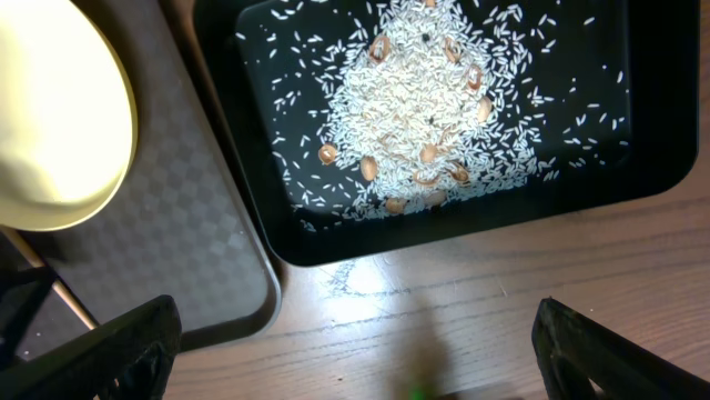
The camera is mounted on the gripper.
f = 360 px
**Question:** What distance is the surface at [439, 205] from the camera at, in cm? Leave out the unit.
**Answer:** 26.9

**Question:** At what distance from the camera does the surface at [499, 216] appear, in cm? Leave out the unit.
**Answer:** 25.1

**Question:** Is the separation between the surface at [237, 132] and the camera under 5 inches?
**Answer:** nope

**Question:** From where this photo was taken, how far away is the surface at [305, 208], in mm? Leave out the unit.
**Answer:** 279

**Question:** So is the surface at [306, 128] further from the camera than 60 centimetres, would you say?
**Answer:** nope

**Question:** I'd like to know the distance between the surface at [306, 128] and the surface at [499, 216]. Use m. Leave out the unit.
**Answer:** 0.150

